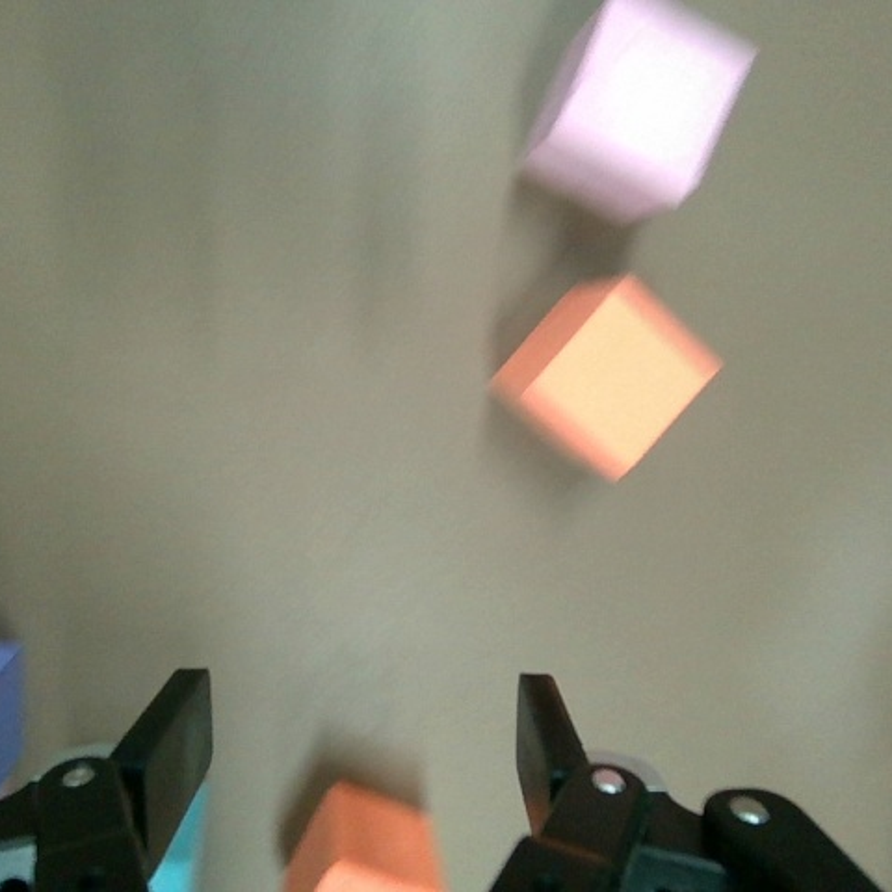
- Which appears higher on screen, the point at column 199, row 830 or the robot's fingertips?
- the robot's fingertips
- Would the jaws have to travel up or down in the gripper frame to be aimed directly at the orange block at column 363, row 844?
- down
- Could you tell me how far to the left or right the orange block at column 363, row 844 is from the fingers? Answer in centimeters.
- left by 1.2 centimeters
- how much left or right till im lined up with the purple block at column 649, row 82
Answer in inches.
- right by 4.2 inches
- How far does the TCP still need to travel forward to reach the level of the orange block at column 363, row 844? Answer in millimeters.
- 167 millimeters
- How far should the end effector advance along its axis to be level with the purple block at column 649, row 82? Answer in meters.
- 0.138 meters
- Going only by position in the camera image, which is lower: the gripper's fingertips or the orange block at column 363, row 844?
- the orange block at column 363, row 844
